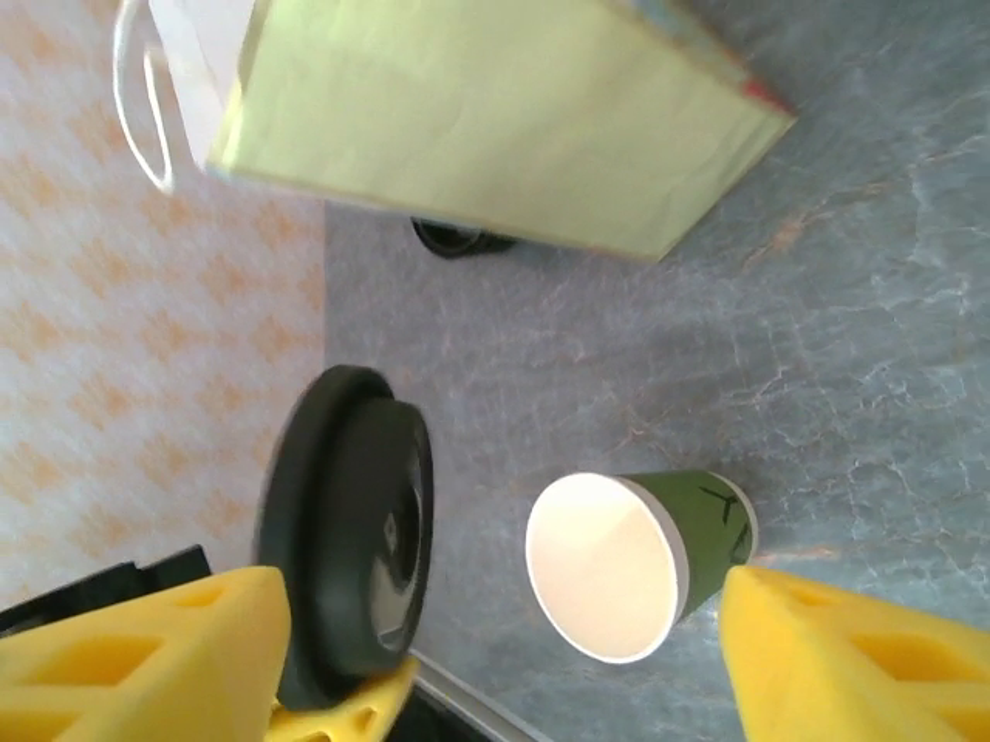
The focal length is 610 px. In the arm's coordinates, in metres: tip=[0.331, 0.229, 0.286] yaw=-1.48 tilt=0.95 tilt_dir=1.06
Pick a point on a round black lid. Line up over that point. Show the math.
Round black lid: at (348, 534)
Where the gripper would land: (951, 452)
Offset right in the image ≈ -0.051 m
Offset up in the image ≈ -0.001 m
Image right, in the arm's axes = (cos(yaw), sin(yaw)) = (cos(-1.48), sin(-1.48)) = (0.091, -0.996)
Image up, in the arm's axes = (-sin(yaw), cos(yaw)) = (0.996, 0.091)
Move = offset right × image right + offset up × image up = -0.051 × (0.091, -0.996) + (-0.001) × (0.996, 0.091) = (-0.006, 0.051) m
Goal = tip + move = (0.331, 0.229) + (-0.006, 0.051) = (0.325, 0.280) m
Distance to move = √((-0.006)² + 0.051²) = 0.051 m
Lined up already (within 0.02 m)? 0.051 ≥ 0.02, so no
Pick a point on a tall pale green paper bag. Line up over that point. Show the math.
Tall pale green paper bag: at (495, 108)
Where the gripper would land: (951, 452)
Offset right in the image ≈ -0.100 m
Offset up in the image ≈ 0.136 m
Image right, in the arm's axes = (cos(yaw), sin(yaw)) = (cos(-1.48), sin(-1.48)) = (0.091, -0.996)
Image up, in the arm's axes = (-sin(yaw), cos(yaw)) = (0.996, 0.091)
Move = offset right × image right + offset up × image up = -0.100 × (0.091, -0.996) + 0.136 × (0.996, 0.091) = (0.126, 0.112) m
Goal = tip + move = (0.331, 0.229) + (0.126, 0.112) = (0.457, 0.341) m
Distance to move = √(0.126² + 0.112²) = 0.169 m
Lined up already (within 0.02 m)? 0.169 ≥ 0.02, so no
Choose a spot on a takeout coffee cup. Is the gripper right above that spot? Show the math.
Takeout coffee cup: at (638, 565)
Where the gripper would land: (951, 452)
Offset right in the image ≈ -0.120 m
Offset up in the image ≈ -0.063 m
Image right, in the arm's axes = (cos(yaw), sin(yaw)) = (cos(-1.48), sin(-1.48)) = (0.091, -0.996)
Image up, in the arm's axes = (-sin(yaw), cos(yaw)) = (0.996, 0.091)
Move = offset right × image right + offset up × image up = -0.120 × (0.091, -0.996) + (-0.063) × (0.996, 0.091) = (-0.074, 0.114) m
Goal = tip + move = (0.331, 0.229) + (-0.074, 0.114) = (0.257, 0.343) m
Distance to move = √((-0.074)² + 0.114²) = 0.136 m
Lined up (within 0.02 m)? 0.136 ≥ 0.02, so no
